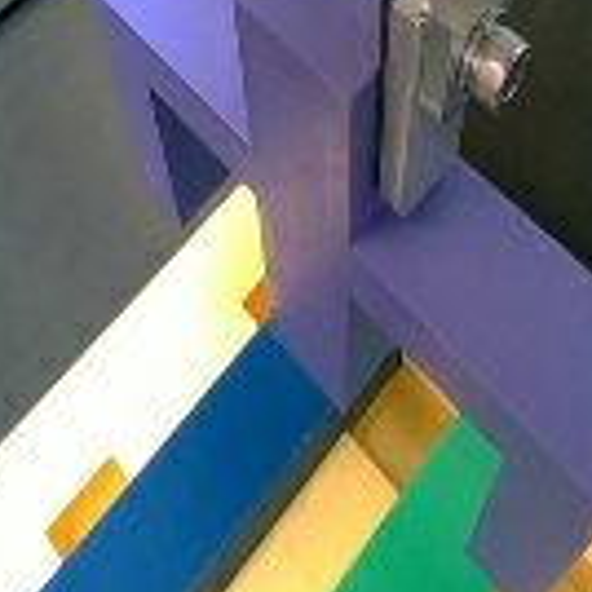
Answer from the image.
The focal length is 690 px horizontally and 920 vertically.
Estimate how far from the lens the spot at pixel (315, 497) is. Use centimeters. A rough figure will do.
26 centimeters

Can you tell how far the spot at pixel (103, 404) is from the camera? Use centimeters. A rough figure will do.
29 centimeters

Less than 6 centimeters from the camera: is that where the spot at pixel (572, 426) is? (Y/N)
N

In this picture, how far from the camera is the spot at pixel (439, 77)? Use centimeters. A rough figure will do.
12 centimeters

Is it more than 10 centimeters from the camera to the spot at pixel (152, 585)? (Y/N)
Y

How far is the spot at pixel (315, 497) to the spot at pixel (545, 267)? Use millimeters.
137 millimeters

